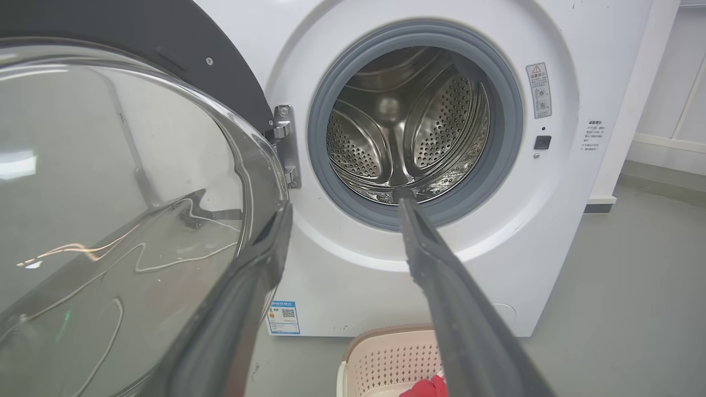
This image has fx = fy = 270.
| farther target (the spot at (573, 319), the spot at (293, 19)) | the spot at (573, 319) |
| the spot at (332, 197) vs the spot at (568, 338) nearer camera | the spot at (332, 197) |
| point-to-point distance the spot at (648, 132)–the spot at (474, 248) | 160.2 cm |
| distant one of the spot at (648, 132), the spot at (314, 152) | the spot at (648, 132) |
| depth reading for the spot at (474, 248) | 51.3 cm |
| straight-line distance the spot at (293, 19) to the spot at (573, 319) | 91.4 cm |
